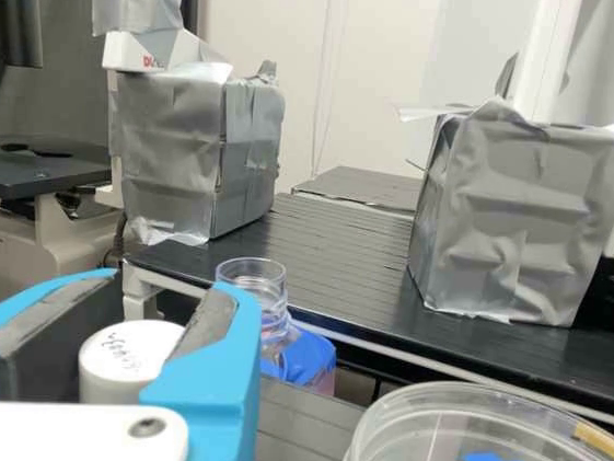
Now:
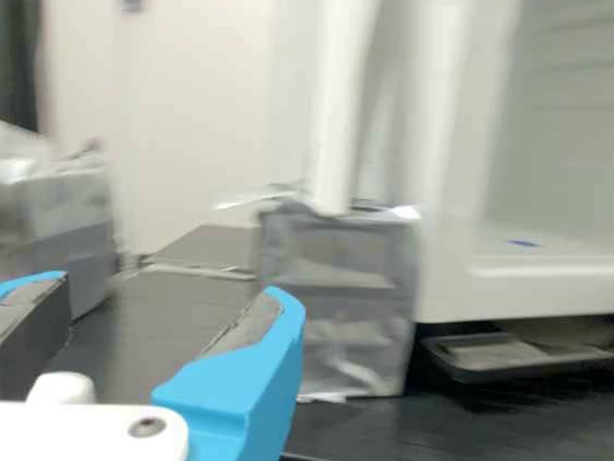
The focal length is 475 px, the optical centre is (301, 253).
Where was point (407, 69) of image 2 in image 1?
out of view
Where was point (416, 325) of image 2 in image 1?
[599, 258]
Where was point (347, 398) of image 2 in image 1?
[513, 321]
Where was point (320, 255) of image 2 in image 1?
[512, 169]
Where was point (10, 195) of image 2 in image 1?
[215, 96]
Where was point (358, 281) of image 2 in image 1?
[549, 201]
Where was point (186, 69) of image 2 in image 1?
[335, 13]
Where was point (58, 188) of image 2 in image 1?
[249, 98]
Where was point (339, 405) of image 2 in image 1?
[507, 326]
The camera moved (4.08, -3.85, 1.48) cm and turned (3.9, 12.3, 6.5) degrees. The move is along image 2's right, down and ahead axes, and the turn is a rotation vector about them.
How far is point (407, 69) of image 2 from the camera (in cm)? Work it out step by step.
In image 1: out of view, so can't triangulate
Depth ~ 31.1 cm
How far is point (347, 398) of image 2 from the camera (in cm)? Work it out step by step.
In image 1: (513, 321)
Lens distortion: small
Without the rotation = (513, 321) rotated by (-3.9, -12.3, -6.5) degrees = (409, 331)
Disparity in y = 331 - 398 = -67 px
Pixels from centre = 331 - 253 = 78 px
Depth = (focal length * move down - pixels from centre * move ahead) / disparity = (475 * (-3.85) - 78 * 1.48) / (-67) = (-1828.75 - 115.44) / (-67) = -1944.19 / (-67) = 29.0 cm
